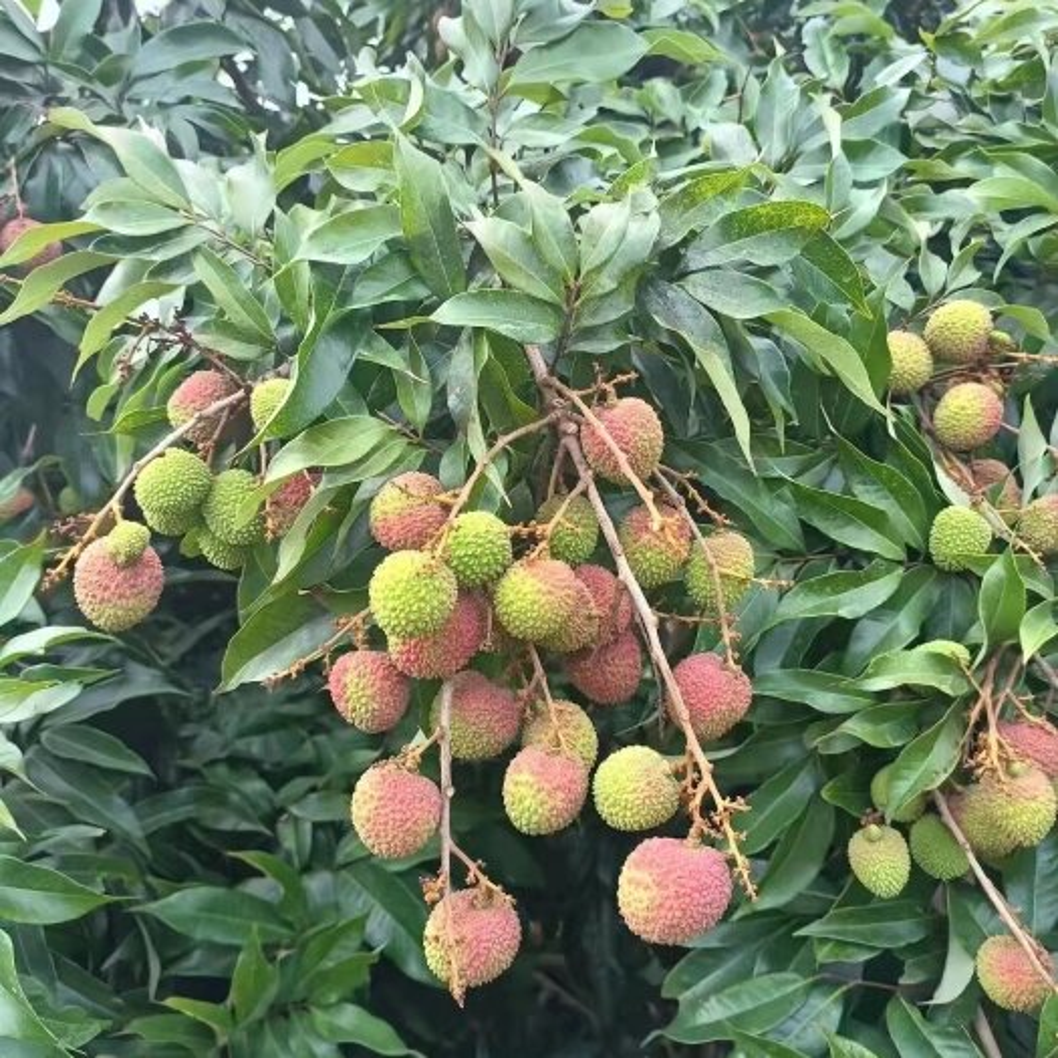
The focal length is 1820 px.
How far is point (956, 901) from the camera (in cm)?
67.9
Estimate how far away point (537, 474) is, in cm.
63.9
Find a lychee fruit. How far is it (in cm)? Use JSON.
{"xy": [674, 889], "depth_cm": 55.9}
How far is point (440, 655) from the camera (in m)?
0.572
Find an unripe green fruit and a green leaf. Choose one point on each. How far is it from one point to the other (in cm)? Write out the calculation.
Unripe green fruit: at (635, 788), depth ≈ 57.0 cm
Green leaf: at (428, 220), depth ≈ 59.7 cm
Gap in the image plane ≈ 19.4 cm
Depth gap = 59.7 − 57.0 = 2.7 cm
Distance = √(gap in the image plane² + depth gap²) = √(19.4² + 2.7²) = 19.6 cm
